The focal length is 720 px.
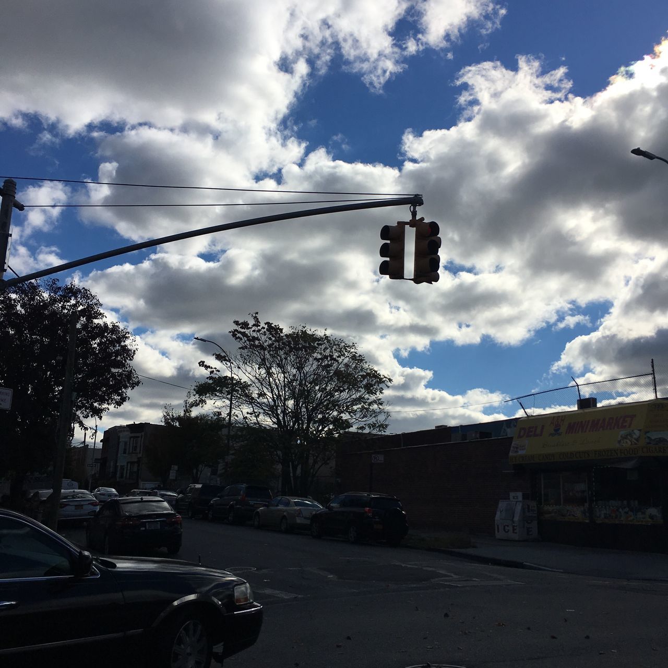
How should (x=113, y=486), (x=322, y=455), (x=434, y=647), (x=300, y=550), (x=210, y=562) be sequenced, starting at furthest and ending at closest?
(x=113, y=486), (x=322, y=455), (x=300, y=550), (x=210, y=562), (x=434, y=647)

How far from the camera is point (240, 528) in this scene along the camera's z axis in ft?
96.8

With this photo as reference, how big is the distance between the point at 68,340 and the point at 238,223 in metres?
17.9

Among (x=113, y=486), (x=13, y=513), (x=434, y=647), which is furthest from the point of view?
(x=113, y=486)

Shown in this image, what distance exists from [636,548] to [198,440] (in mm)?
45732

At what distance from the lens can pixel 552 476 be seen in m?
24.6

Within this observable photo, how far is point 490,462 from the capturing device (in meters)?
28.0

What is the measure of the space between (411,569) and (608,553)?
7482 mm

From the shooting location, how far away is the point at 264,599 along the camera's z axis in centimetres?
1134

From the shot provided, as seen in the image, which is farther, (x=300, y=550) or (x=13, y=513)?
(x=300, y=550)

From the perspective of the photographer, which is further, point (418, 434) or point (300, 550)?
point (418, 434)

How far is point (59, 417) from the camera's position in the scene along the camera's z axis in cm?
2741

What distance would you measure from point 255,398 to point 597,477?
2011cm

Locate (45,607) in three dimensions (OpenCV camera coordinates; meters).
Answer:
(-2.03, 1.92, 5.08)

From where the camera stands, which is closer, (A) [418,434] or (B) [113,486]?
(A) [418,434]

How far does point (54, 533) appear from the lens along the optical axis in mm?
5641

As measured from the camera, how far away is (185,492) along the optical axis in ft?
131

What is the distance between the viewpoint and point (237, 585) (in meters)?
6.51

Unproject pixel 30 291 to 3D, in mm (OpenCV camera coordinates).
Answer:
(-12198, -1707, 28984)

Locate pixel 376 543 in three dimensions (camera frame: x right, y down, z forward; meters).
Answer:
(1.38, 6.80, 23.45)

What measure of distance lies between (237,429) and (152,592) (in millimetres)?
33894

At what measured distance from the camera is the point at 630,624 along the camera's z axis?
30.0ft

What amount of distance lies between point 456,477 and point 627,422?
10.5 meters
